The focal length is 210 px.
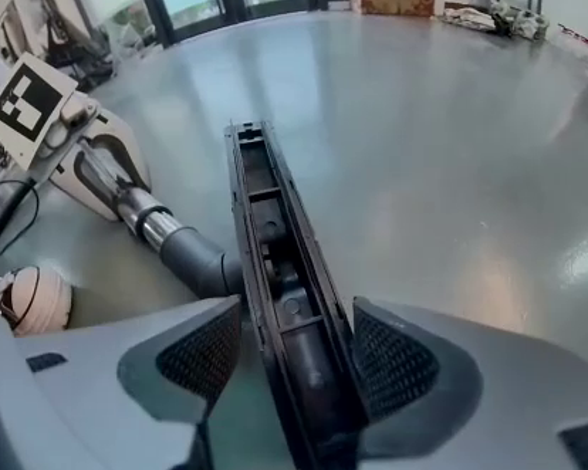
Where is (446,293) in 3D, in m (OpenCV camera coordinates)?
(0.133, 0.056, 0.168)

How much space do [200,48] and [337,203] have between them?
1422 millimetres

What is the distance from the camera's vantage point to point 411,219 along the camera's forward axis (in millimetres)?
210

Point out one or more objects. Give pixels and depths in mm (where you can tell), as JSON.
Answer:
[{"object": "long black nozzle", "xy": [267, 240]}, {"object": "floor", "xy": [455, 155], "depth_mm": 241}]

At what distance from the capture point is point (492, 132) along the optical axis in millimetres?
251

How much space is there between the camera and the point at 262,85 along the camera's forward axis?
1.459 ft

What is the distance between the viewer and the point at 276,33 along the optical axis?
84.0 cm

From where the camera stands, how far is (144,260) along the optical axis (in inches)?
9.57

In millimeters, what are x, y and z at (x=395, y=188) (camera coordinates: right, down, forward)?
(119, -52, 233)

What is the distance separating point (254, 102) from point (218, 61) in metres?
0.526

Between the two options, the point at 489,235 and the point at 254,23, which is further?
the point at 254,23

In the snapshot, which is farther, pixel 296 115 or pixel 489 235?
pixel 296 115

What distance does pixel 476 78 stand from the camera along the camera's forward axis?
0.351m

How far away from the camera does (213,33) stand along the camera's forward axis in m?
1.357

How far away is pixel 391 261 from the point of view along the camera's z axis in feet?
0.634

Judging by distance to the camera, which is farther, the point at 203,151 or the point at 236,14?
the point at 236,14

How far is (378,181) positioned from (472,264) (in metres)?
0.137

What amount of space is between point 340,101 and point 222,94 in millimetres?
312
